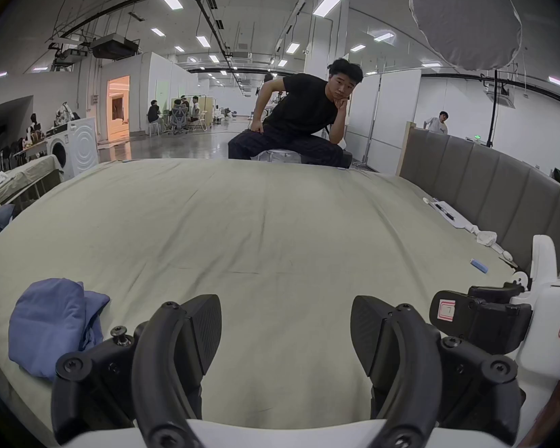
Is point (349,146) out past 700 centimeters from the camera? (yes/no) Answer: no
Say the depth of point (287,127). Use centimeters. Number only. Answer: 127
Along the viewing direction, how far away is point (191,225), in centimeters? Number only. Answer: 40
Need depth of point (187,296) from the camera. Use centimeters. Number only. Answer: 25
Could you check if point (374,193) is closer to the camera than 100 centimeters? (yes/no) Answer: yes
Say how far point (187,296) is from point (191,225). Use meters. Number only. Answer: 0.19
